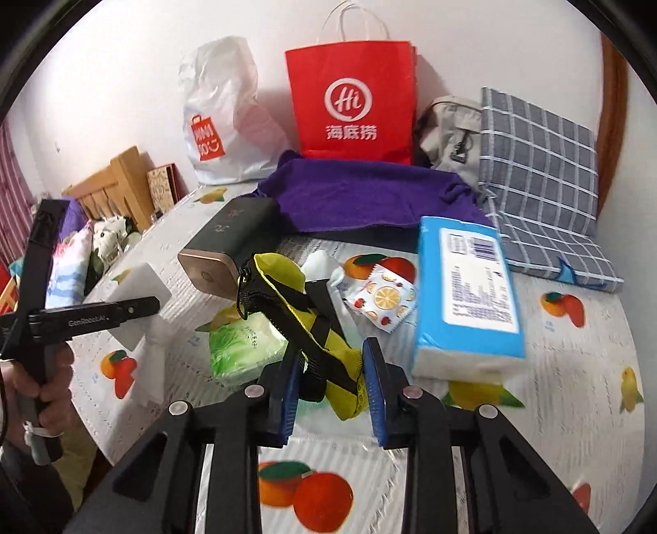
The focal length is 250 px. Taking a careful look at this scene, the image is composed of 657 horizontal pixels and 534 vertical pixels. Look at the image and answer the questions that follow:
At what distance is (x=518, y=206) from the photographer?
1.046 feet

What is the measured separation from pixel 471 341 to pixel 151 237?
21.00 inches

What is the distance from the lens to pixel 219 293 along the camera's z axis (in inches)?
10.81

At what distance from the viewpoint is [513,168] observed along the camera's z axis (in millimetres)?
293

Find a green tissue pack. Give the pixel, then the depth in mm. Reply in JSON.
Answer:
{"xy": [242, 345], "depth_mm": 187}

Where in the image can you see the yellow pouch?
(312, 325)

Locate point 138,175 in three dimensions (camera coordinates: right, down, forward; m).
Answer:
(-0.749, -0.399, 0.697)

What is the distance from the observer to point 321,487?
0.454ft

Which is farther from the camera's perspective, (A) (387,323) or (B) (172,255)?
(B) (172,255)

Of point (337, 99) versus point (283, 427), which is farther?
point (337, 99)

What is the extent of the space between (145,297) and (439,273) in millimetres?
265

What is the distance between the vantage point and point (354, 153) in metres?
0.443

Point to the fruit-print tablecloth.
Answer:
(534, 411)

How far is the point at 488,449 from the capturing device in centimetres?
4.8

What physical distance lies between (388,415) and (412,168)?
1.436 ft

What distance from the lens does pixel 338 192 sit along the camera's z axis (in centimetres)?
41.5

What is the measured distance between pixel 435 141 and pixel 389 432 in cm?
47.8

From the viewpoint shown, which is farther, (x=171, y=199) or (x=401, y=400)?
(x=171, y=199)

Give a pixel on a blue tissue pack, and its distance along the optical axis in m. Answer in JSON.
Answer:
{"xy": [468, 288], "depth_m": 0.182}

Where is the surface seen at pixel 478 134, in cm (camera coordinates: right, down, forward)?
(25.0, -24.9, 33.2)

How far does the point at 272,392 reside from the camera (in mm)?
77
